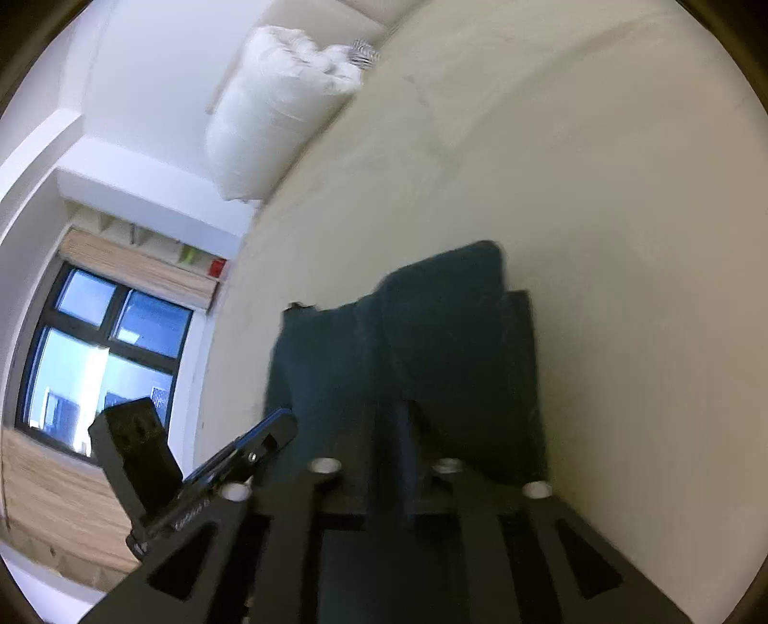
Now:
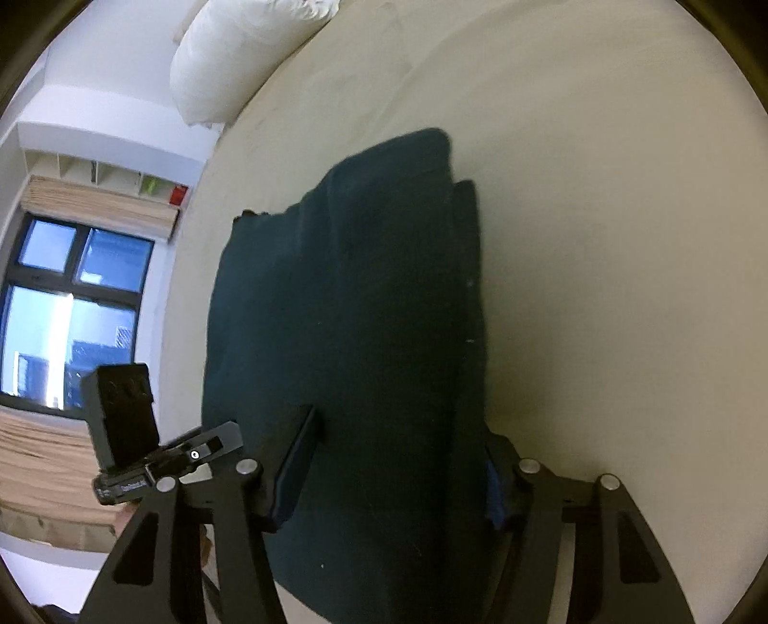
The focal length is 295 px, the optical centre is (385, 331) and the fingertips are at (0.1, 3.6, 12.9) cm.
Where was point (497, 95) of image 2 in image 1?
[536, 181]
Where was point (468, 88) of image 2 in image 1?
[506, 174]
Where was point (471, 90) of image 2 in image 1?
[509, 175]
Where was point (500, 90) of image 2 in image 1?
[538, 174]
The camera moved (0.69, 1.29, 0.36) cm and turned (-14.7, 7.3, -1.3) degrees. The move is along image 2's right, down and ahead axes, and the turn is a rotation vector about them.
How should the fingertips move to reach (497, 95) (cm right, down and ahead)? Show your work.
In image 1: (536, 181)
Lens distortion: too large to triangulate
Estimated depth ≈ 14.0 cm
Right of the camera ≈ 7.6 cm
Down from the camera ≈ -15.9 cm
Offset = (right, down, depth) - fingertips = (7.6, -15.9, 14.0) - (0.1, 3.6, 12.9) = (7.5, -19.5, 1.1) cm
Would the fingertips close on that exact spot? no
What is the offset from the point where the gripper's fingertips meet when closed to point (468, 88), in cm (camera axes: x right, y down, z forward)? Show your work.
In image 1: (506, 174)
Lens distortion: too large to triangulate
Estimated depth ≈ 15.6 cm
Right of the camera ≈ 6.2 cm
Down from the camera ≈ -18.0 cm
Offset = (right, down, depth) - fingertips = (6.2, -18.0, 15.6) - (0.1, 3.6, 12.9) = (6.1, -21.6, 2.7) cm
Would the fingertips close on that exact spot? no
